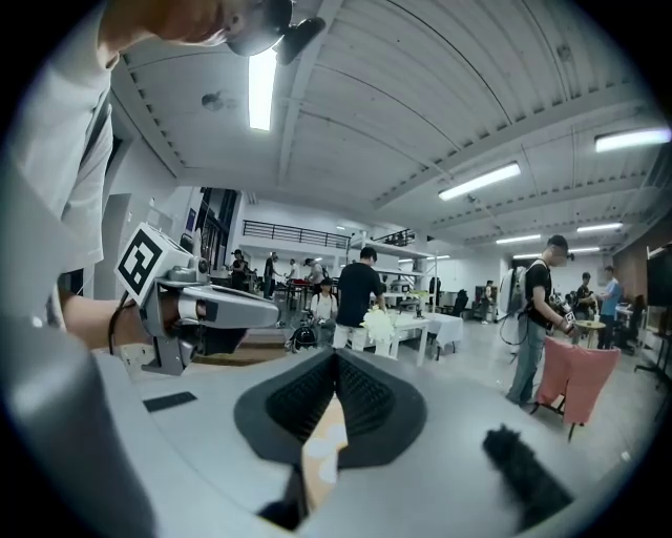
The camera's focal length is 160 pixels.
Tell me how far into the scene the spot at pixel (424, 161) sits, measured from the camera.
About 186.3 centimeters.
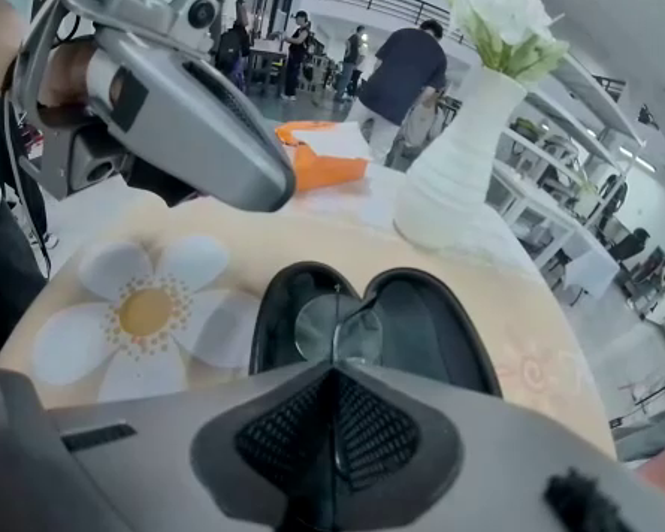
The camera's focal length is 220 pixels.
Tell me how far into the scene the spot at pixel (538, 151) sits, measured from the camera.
About 143.2 centimeters.
